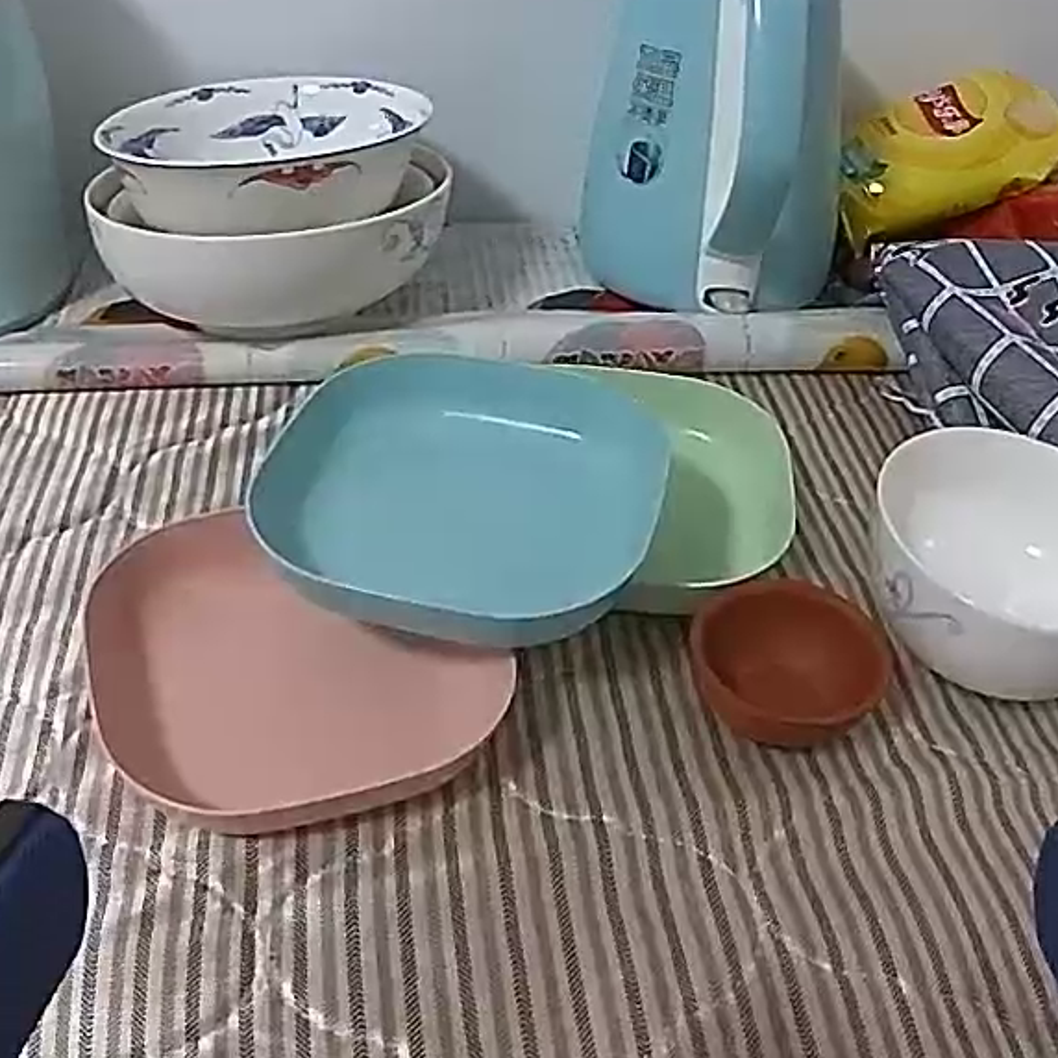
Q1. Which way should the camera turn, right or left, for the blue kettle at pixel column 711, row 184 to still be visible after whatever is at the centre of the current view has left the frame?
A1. right

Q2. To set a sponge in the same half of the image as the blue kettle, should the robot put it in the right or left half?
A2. right

